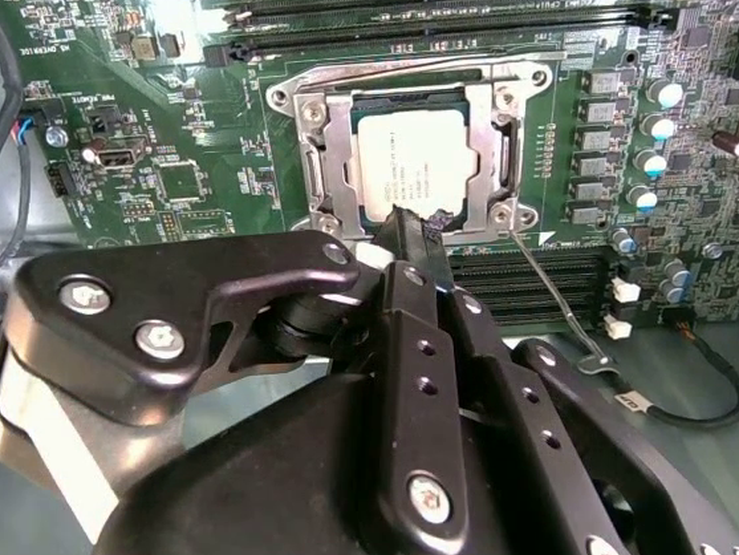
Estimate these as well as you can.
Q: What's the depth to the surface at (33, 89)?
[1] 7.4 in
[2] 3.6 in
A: 1
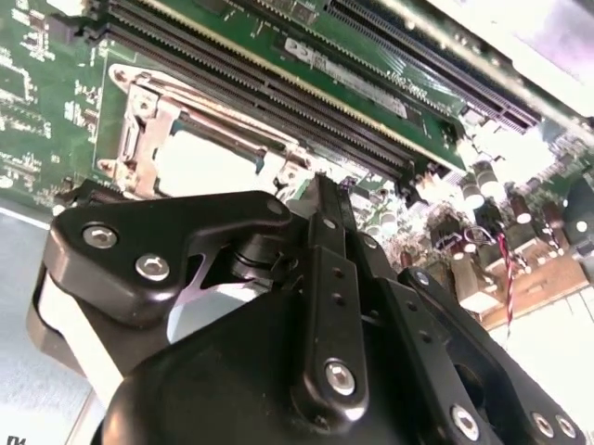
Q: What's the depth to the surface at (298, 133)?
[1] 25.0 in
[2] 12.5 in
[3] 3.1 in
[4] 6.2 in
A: 4
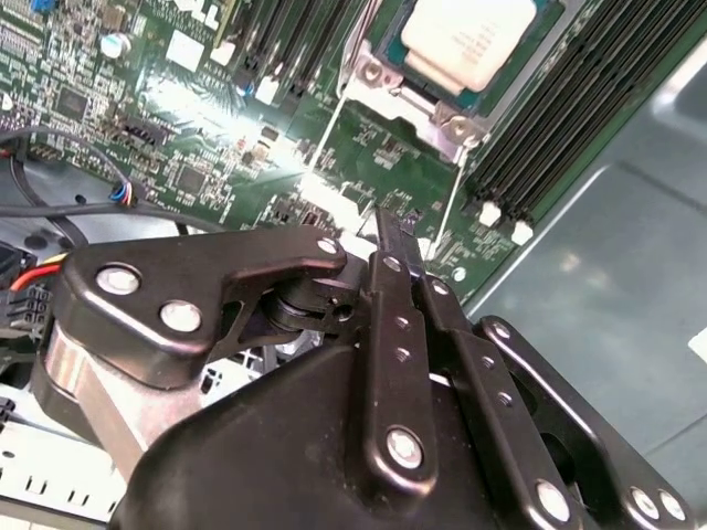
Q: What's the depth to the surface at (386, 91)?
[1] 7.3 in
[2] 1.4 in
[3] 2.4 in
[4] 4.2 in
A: 1
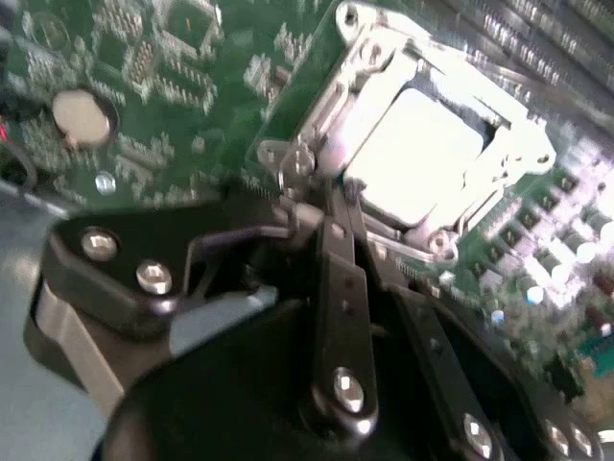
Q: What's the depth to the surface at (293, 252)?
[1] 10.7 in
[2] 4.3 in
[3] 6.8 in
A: 2
